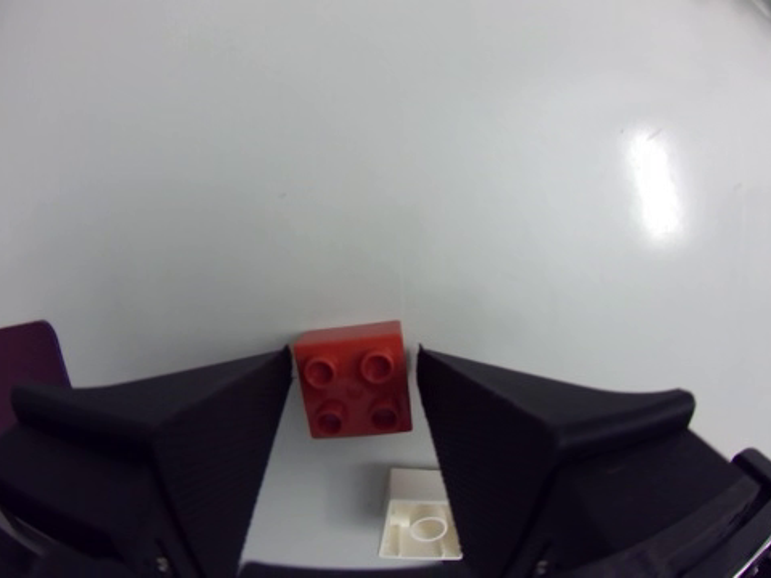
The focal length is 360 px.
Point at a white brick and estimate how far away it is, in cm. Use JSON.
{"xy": [420, 514], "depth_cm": 9.9}
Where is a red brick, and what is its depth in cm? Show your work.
Location: (355, 386)
Opposite edges: (300, 389), (406, 375)
Apparent span = sqrt((406 - 300)^2 + (389 - 375)^2) = 107 px
Real span ≈ 3.0 cm
Depth = focal length * real span / apparent span = 360 * 3.0 / 107 = 10.1 cm
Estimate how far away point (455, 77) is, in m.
0.112
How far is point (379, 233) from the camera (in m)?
0.117
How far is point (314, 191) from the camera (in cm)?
11.9
